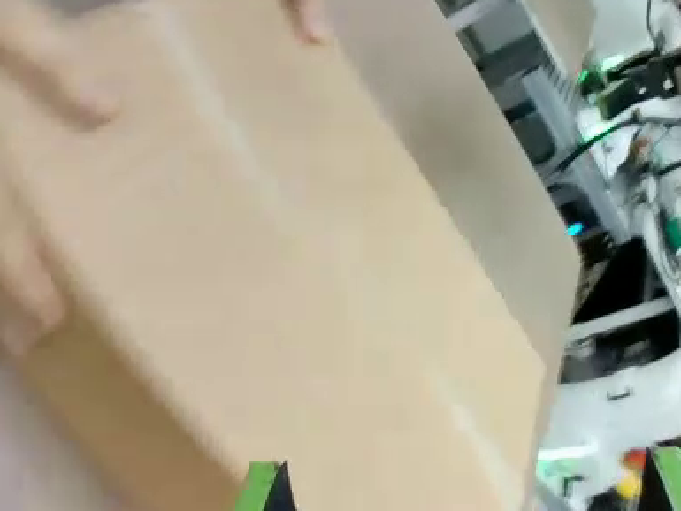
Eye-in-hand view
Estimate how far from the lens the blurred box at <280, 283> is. 28.8 cm from the camera.
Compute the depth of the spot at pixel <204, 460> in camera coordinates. Looks like 24.4 cm.
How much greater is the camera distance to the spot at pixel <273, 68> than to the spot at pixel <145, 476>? by 5.2 cm
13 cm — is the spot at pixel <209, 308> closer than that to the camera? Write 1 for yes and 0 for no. 0
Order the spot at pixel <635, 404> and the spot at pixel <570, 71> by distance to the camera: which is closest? That would be the spot at pixel <635, 404>.
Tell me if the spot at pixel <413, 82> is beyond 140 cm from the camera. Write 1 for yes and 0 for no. 0
